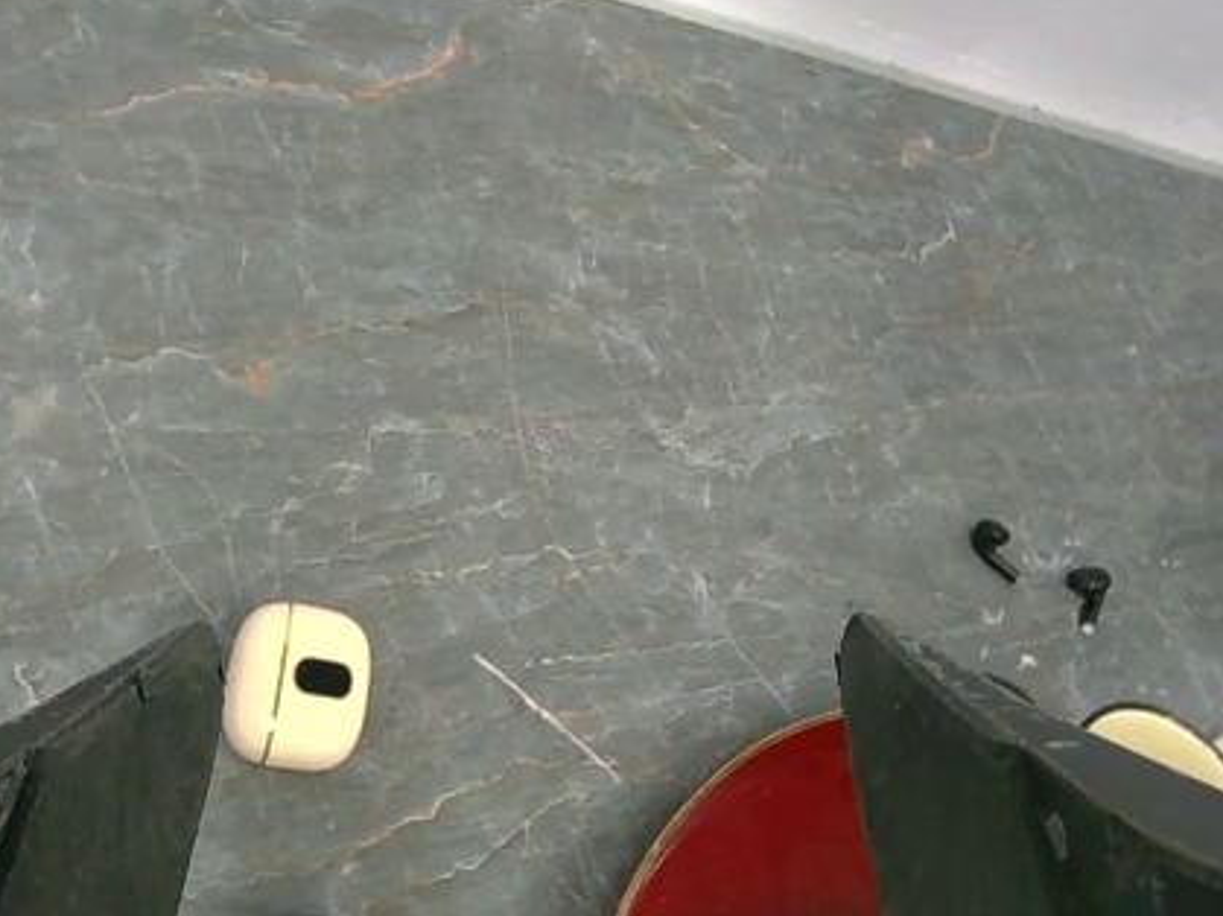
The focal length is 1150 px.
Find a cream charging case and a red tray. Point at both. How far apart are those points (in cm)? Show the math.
Cream charging case: pixel (296, 710), depth ≈ 35.7 cm
Red tray: pixel (754, 876), depth ≈ 40.8 cm
Gap across the image ≈ 16.8 cm
Depth gap = 40.8 - 35.7 = 5.1 cm
Distance = √(gap across the image² + depth gap²) = √(16.8² + 5.1²) = 17.6 cm
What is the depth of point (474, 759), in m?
0.396
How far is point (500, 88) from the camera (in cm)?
54.1
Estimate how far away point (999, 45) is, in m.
0.680
